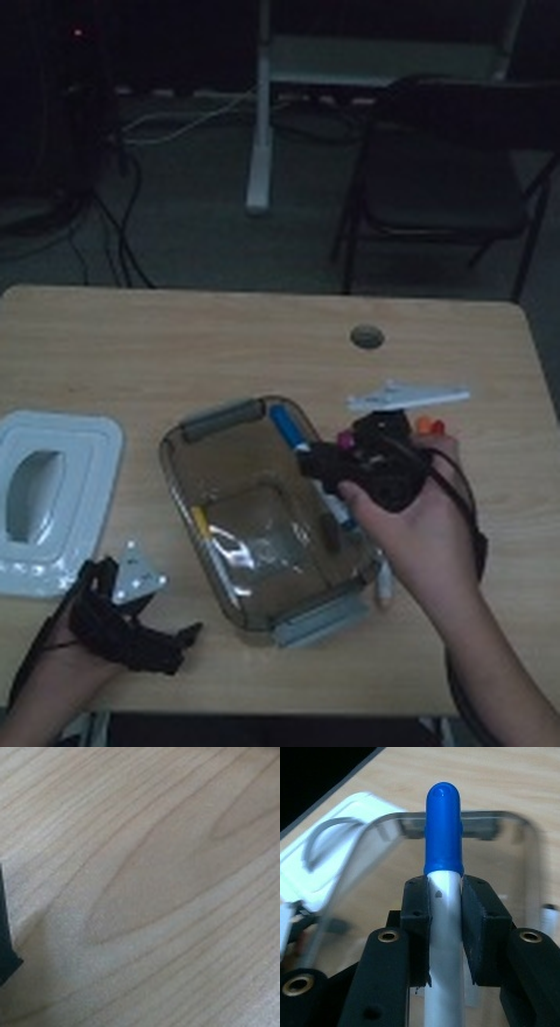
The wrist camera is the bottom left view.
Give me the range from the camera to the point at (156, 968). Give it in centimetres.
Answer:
About 9.9 centimetres from the camera.
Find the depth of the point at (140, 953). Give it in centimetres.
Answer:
It's 10.1 centimetres away.
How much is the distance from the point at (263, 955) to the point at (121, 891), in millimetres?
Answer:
It's about 37 millimetres.
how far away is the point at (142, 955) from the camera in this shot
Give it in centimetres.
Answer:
10.1 centimetres, roughly.
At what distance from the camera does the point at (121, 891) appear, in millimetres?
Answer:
Somewhere near 107 millimetres.
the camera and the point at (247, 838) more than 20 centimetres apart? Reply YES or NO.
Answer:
NO
